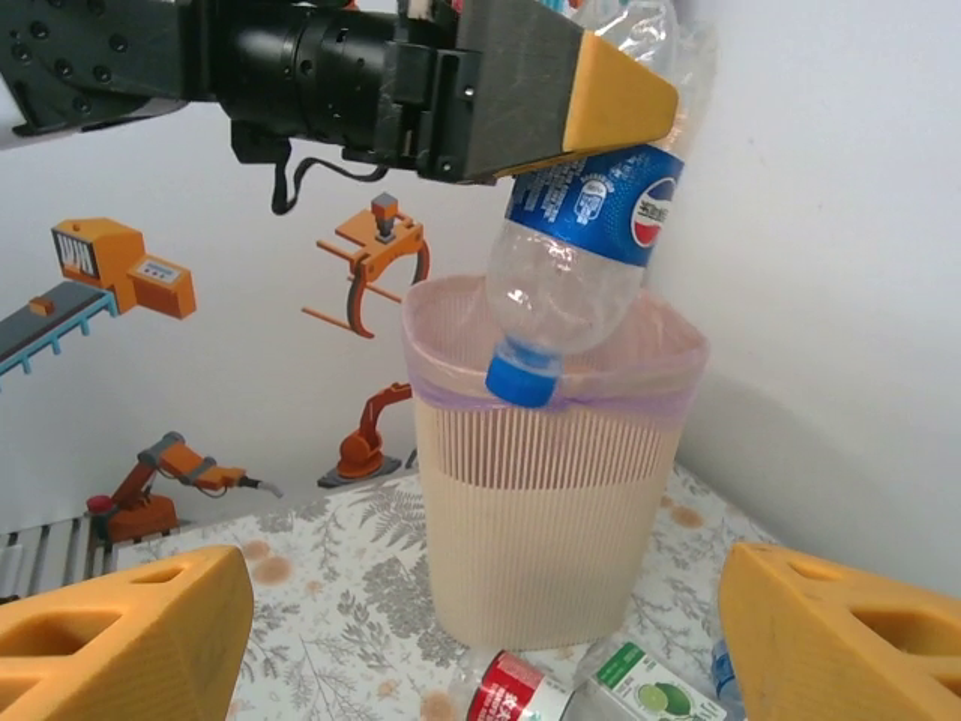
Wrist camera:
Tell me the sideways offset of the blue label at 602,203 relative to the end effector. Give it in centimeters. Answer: Laterally, the blue label at 602,203 lies away from the gripper tips by 4.3 cm right.
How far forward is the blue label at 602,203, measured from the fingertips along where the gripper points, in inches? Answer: For the fingertips to be even with the blue label at 602,203, the arm must advance 5.7 in.
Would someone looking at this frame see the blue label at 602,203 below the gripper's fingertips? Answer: No.
